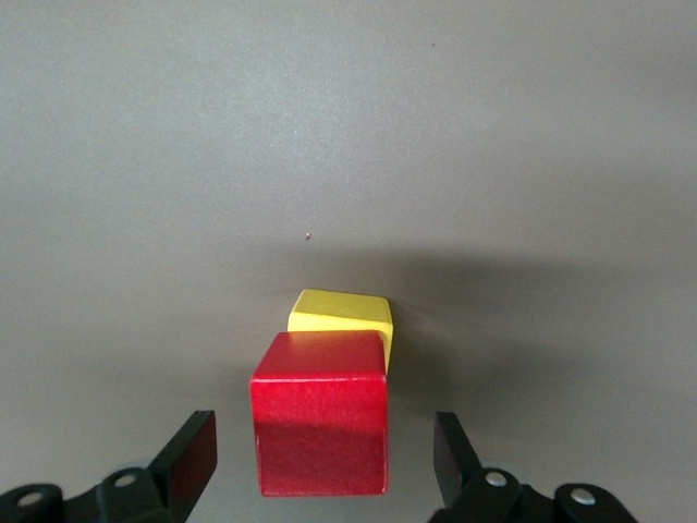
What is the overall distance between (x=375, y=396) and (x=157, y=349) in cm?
16.0

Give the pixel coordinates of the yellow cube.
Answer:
[343, 316]

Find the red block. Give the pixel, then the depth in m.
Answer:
(320, 414), 0.151 m

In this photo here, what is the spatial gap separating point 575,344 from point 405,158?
14.8cm

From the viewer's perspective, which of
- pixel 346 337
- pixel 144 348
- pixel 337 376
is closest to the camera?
pixel 337 376

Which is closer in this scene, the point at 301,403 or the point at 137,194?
the point at 301,403

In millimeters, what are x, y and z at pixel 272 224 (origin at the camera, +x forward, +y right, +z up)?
(236, -44, 23)

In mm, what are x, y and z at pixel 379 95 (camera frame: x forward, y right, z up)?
(222, 15, 90)

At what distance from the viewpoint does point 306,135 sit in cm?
22.6

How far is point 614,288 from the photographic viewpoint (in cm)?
24.0

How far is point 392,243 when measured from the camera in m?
0.237

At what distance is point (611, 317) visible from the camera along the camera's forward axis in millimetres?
244

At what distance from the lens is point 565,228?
0.234 meters

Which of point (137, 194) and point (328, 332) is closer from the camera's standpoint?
point (328, 332)

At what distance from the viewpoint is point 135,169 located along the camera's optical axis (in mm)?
231

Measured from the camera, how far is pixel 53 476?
0.268 m

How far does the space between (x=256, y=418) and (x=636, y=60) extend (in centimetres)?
25.2

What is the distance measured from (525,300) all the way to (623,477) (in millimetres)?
135

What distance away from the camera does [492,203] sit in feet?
0.761
